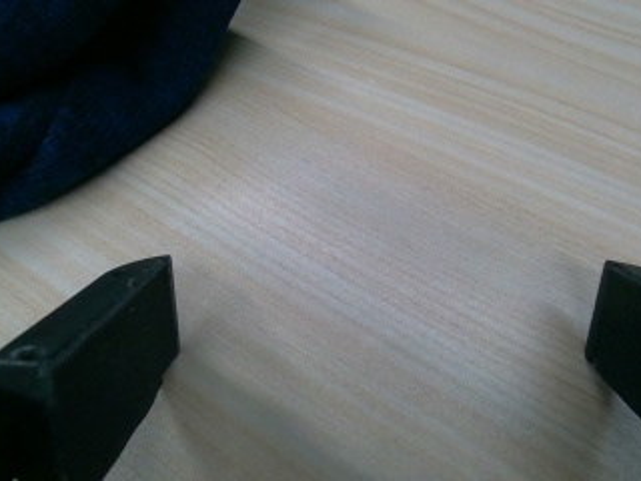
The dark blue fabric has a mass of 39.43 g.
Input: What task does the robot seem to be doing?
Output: It seems to be handling or getting ready to handle a dark blue cloth on a table.
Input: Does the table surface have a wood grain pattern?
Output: Yes, it does.
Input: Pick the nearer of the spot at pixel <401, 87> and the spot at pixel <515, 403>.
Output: the spot at pixel <515, 403>
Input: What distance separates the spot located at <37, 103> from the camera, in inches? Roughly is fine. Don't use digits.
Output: four inches
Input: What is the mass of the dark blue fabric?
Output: The dark blue fabric has a mass of 39.43 g.
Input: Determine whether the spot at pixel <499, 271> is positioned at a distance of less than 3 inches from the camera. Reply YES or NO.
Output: NO
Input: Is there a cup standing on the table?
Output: No, there's no cup.
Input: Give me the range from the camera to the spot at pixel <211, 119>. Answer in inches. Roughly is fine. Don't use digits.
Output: five inches
